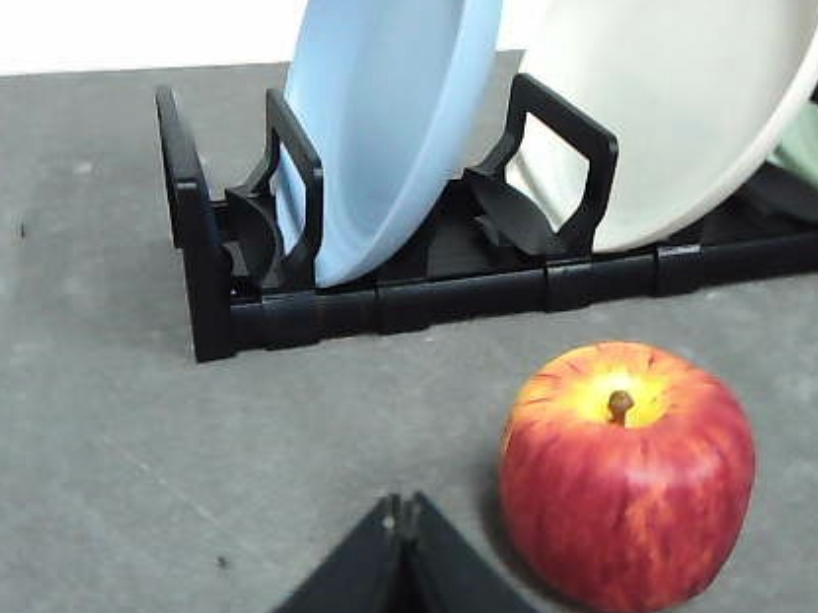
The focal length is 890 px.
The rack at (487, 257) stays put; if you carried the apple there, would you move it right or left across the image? left
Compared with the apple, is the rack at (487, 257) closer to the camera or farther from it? farther
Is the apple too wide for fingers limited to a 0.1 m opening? No.
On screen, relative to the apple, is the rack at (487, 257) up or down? up
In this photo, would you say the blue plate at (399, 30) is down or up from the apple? up
